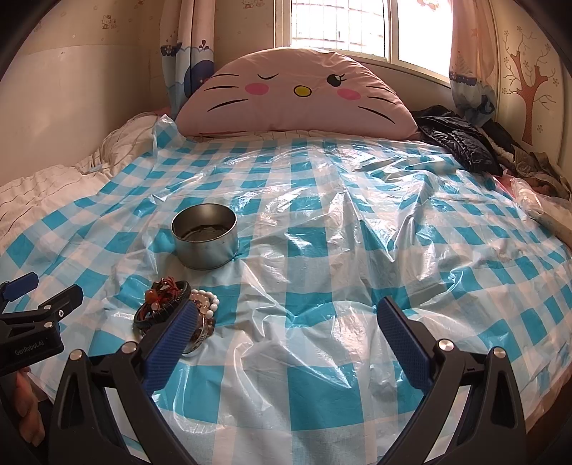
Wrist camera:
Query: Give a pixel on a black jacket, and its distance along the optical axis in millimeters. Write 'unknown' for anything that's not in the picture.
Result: (457, 141), 647 millimetres
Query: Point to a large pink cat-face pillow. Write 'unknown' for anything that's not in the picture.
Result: (296, 97)
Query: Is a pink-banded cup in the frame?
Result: No.
